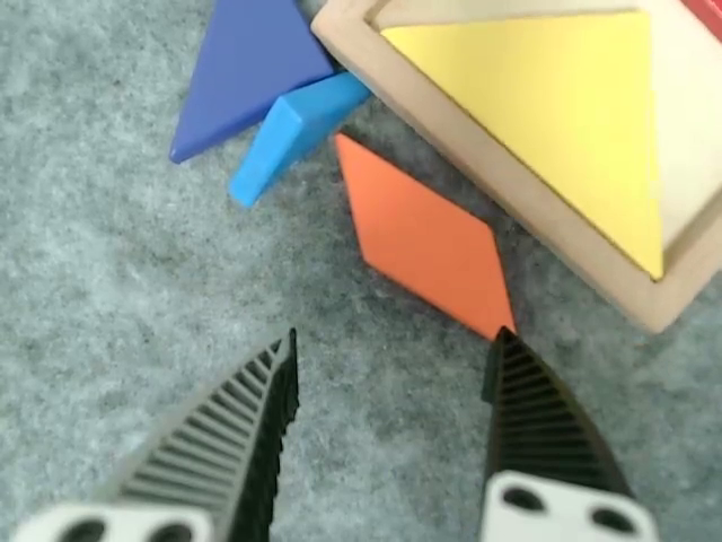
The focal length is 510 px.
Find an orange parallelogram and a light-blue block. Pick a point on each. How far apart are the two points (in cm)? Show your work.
Orange parallelogram: at (417, 237), depth ≈ 13.5 cm
Light-blue block: at (307, 113), depth ≈ 11.9 cm
Offset across the image ≈ 3.9 cm
Depth offset = 13.5 − 11.9 = 1.6 cm
Straight-line distance = √(offset across the image² + depth offset²) = √(3.9² + 1.6²) = 4.2 cm
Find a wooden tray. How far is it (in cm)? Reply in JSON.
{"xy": [688, 53], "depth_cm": 13.3}
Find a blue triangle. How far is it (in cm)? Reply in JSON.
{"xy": [260, 53], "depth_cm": 13.4}
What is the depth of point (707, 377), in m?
0.144
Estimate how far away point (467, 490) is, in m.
0.146
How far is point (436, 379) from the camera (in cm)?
14.6
